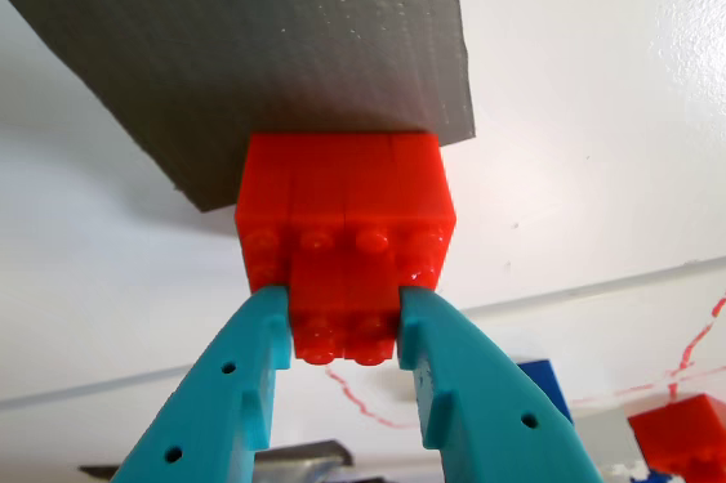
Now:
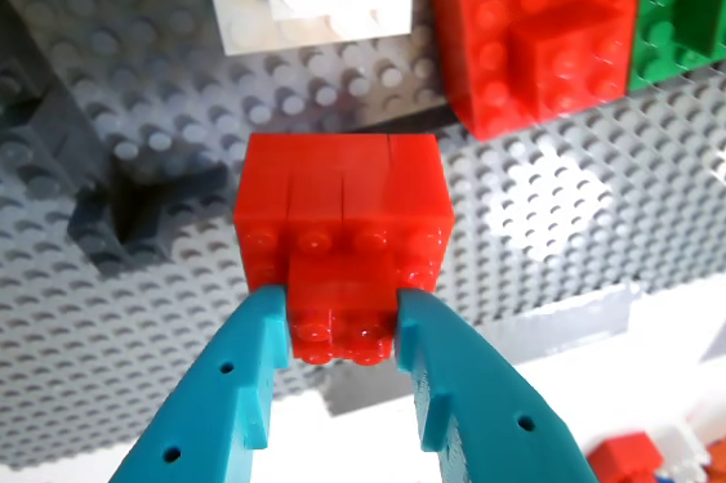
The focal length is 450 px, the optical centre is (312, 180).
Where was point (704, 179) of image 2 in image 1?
out of view
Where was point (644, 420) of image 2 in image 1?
out of view
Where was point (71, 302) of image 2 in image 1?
out of view
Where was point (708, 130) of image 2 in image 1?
out of view
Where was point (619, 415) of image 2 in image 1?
out of view
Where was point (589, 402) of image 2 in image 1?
out of view
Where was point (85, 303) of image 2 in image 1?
out of view
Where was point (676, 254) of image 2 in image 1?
out of view
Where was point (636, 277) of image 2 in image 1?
out of view
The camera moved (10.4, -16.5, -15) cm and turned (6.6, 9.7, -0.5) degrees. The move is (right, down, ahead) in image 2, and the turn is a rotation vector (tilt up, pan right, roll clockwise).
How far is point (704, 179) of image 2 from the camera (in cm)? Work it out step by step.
Same point in image 1: out of view, so can't triangulate
Depth by eye ≈ 12.9 cm
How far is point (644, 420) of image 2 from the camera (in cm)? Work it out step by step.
Same point in image 1: out of view, so can't triangulate
Depth by eye ≈ 24.4 cm
